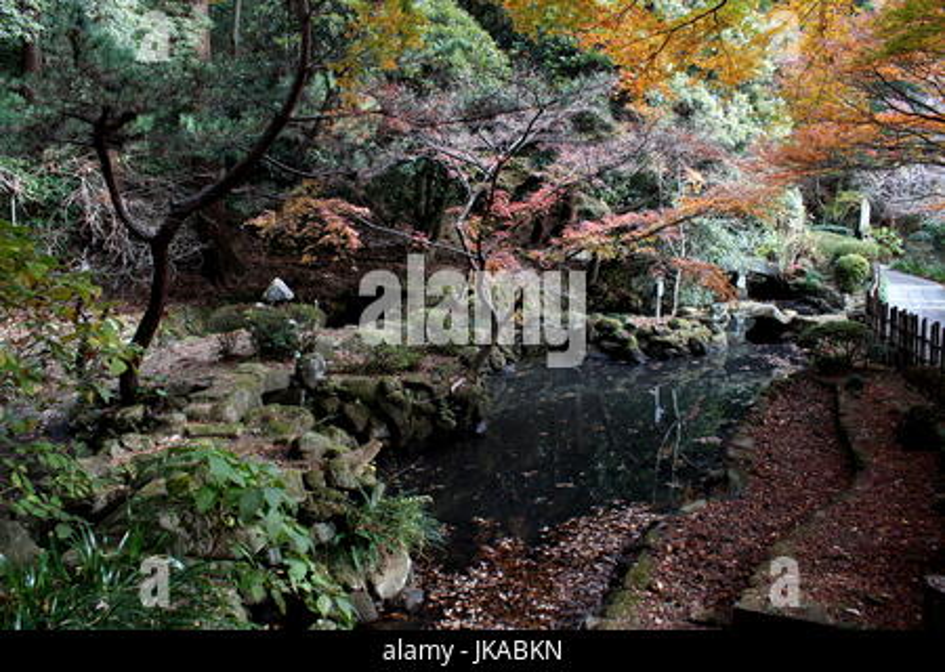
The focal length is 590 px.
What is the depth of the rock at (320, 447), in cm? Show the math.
Edges: (294, 446), (340, 446)
True span ≈ 36.0 cm
Span in pixels = 340 − 294 = 46 px
Depth = focal length × true span ÷ span in pixels = 590 × 36.0 ÷ 46 = 461.7 cm
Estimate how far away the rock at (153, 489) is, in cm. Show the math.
Edges: (136, 492), (166, 486)
True span ≈ 17.9 cm
Span in pixels = √((166 − 136)² + (492 − 486)²) = 31 px
Depth = focal length × true span ÷ span in pixels = 590 × 17.9 ÷ 31 = 340.7 cm
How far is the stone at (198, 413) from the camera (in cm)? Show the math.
Edges: (184, 411), (212, 411)
True span ≈ 25.6 cm
Span in pixels = 212 − 184 = 28 px
Depth = focal length × true span ÷ span in pixels = 590 × 25.6 ÷ 28 = 539.4 cm
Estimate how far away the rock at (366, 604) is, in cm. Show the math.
Edges: (359, 590), (371, 623)
True span ≈ 21.4 cm
Span in pixels = √((371 − 359)² + (623 − 590)²) = 35 px
Depth = focal length × true span ÷ span in pixels = 590 × 21.4 ÷ 35 = 360.7 cm
